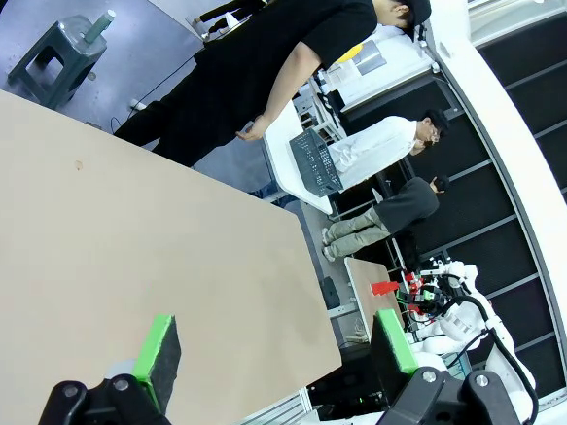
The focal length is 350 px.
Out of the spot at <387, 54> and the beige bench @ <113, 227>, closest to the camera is the beige bench @ <113, 227>.
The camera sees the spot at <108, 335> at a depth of 18.2 in.
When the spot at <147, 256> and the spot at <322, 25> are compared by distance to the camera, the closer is the spot at <147, 256>.
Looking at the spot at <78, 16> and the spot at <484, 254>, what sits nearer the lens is the spot at <78, 16>.
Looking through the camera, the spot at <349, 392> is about 78.4 in away.
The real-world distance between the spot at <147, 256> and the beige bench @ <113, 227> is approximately 3.3 in.
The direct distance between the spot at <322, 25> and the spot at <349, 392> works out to 78.9 in.
